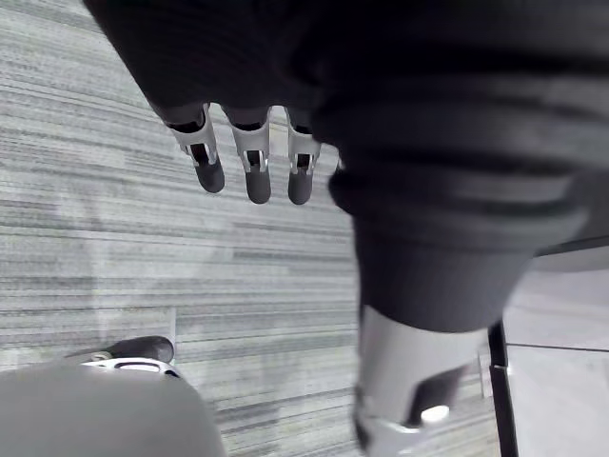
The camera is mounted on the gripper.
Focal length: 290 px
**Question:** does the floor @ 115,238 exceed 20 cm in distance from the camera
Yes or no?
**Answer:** yes

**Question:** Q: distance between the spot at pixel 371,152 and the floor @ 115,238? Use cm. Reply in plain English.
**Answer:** In the real scene, the spot at pixel 371,152 and the floor @ 115,238 are separated by 64.0 cm, point to point.

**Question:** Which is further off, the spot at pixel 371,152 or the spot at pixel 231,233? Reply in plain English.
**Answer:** Of the spot at pixel 371,152 and the spot at pixel 231,233, the camera is farther from the spot at pixel 231,233.

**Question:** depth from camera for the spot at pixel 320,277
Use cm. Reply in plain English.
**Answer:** In this image, the depth of the spot at pixel 320,277 is roughly 74.8 cm.

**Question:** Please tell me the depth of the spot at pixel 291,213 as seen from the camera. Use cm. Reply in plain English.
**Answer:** The spot at pixel 291,213 appears at a camera distance of 73.7 cm.

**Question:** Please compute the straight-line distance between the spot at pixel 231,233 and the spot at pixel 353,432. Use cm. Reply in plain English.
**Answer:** As the crow flies, the spot at pixel 231,233 to the spot at pixel 353,432 is 58.2 cm.

